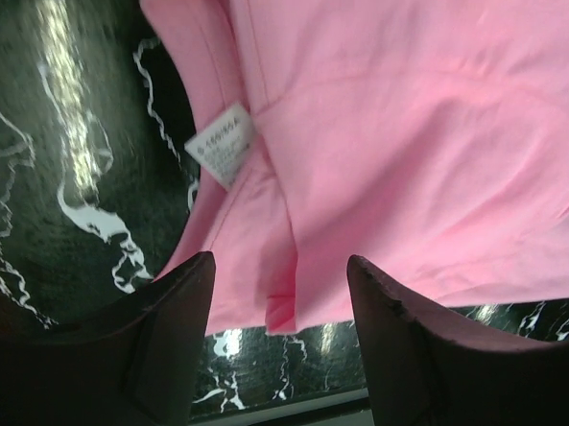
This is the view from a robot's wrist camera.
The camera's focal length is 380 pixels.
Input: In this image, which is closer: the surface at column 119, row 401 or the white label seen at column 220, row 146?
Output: The surface at column 119, row 401.
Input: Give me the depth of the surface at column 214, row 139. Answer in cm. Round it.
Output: 16 cm.
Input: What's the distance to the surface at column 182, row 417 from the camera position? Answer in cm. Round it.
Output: 11 cm.
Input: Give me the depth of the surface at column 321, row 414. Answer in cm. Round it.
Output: 32 cm.
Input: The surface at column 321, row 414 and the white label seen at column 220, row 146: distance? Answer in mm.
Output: 268 mm.
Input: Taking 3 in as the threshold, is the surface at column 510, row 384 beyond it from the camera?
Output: No.
